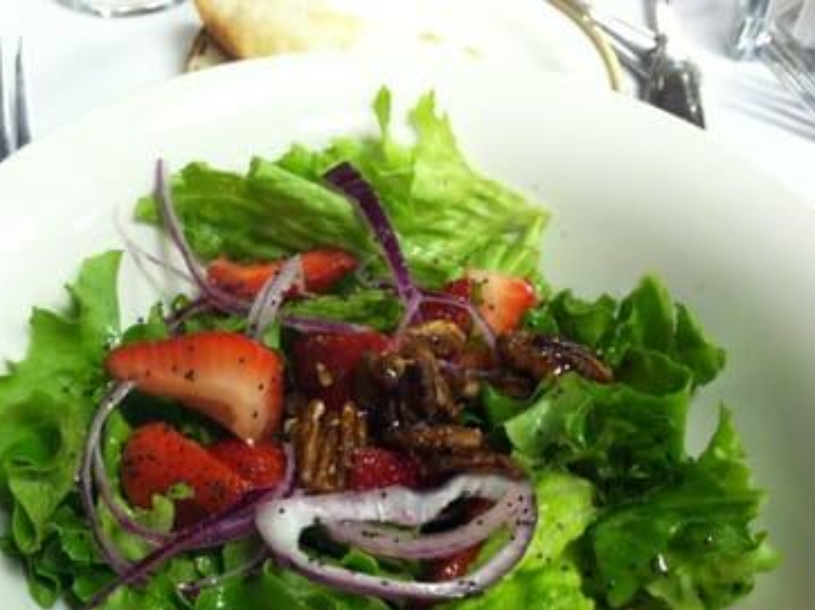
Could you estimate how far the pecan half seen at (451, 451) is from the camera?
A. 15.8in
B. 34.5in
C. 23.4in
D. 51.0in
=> A
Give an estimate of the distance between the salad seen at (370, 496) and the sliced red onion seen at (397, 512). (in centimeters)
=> 0.7cm.
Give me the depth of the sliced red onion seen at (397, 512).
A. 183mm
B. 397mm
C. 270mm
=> B
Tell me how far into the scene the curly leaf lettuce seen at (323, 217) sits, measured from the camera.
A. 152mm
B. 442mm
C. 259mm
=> B
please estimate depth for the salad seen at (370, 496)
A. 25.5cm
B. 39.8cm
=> B
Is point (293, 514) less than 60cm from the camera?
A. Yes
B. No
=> A
